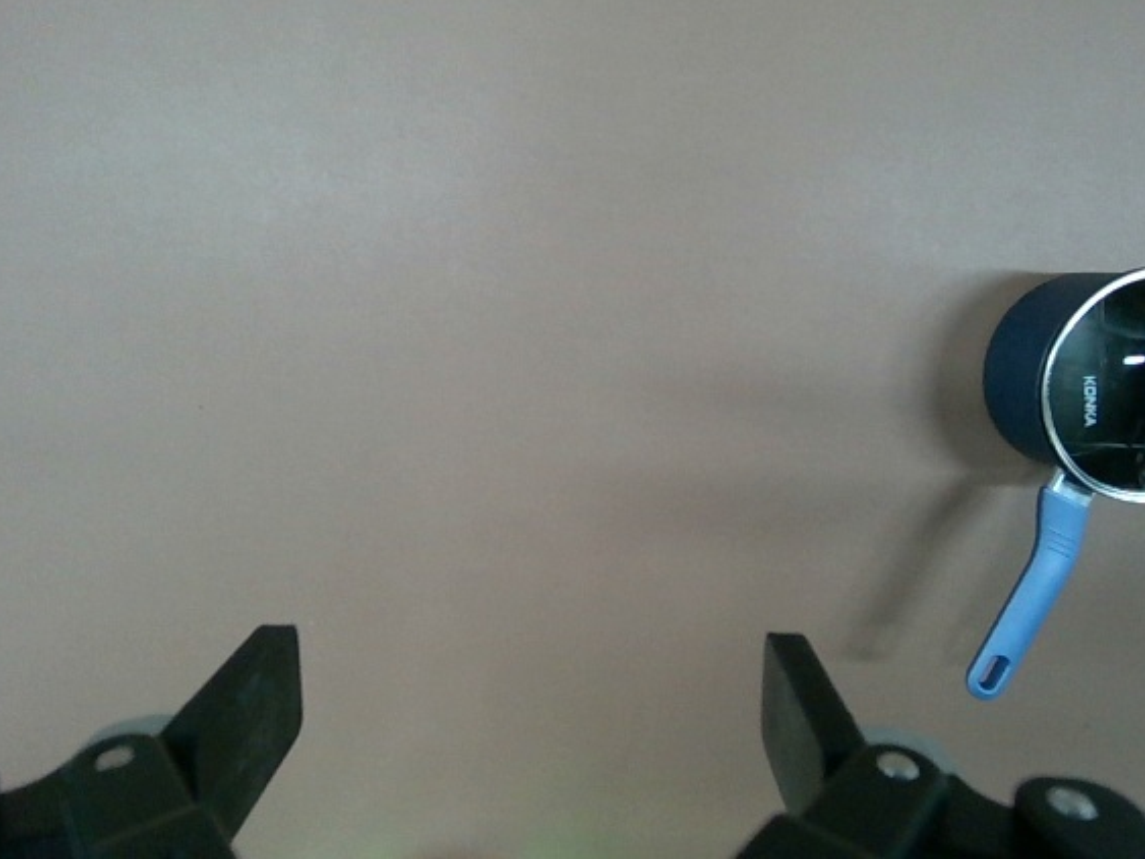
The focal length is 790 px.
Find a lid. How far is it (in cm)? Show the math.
Pixel: (1125, 355)
Opposite edges: (1133, 273), (1133, 499)
Size in the image = 499 - 273 = 226 px
True size ≈ 16.6 cm
Distance = focal length · true size / size in the image = 790 · 16.6 / 226 = 58.0 cm
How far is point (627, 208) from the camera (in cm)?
60.7
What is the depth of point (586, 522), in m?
0.64
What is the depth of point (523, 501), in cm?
63.7
